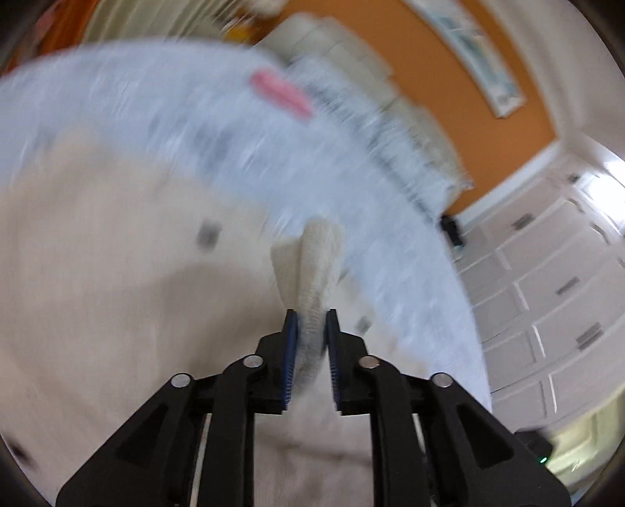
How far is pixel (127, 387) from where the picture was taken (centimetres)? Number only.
9.7
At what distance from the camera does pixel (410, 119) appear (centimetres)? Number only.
135.4
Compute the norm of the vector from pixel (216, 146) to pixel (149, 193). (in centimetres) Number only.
14.9
